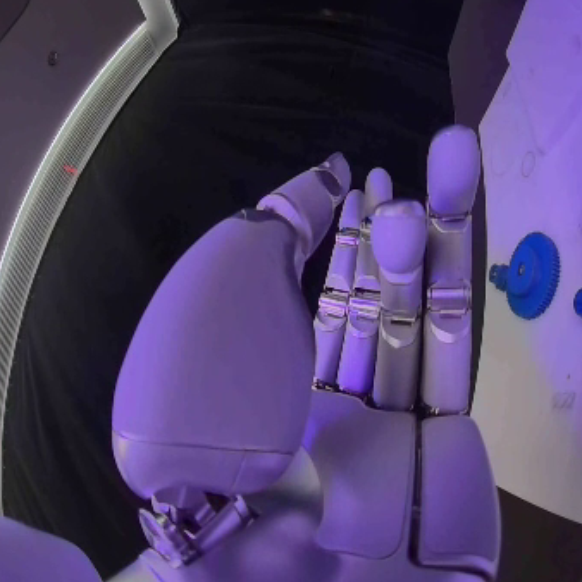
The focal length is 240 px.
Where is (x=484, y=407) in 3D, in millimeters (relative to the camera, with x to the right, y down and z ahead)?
(191, 100, 178)

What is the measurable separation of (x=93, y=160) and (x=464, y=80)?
1.746 meters

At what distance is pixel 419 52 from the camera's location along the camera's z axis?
0.736m

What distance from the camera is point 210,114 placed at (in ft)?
2.832

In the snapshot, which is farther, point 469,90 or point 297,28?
point 297,28

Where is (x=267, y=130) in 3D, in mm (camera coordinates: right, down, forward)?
(-86, -467, 764)

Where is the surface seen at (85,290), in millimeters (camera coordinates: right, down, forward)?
(-900, 27, 795)

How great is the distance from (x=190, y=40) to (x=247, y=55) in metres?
0.711

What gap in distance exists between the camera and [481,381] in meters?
0.195

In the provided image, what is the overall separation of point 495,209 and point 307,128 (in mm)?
674

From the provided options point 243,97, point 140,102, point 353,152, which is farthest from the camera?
point 140,102

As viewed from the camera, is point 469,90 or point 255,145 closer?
point 469,90

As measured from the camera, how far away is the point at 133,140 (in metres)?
0.980

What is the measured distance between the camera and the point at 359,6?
746 millimetres

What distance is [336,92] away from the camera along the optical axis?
0.748 m

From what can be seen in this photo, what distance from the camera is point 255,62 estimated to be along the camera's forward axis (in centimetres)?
89.3

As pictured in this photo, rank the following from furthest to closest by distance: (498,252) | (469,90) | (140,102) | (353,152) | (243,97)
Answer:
(140,102), (243,97), (353,152), (469,90), (498,252)

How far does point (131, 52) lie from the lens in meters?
1.135

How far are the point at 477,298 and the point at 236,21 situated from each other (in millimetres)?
1735

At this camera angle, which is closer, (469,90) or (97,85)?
(469,90)

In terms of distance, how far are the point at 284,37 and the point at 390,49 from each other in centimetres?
53.7

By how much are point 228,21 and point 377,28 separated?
1.009 metres

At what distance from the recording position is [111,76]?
107.1 cm
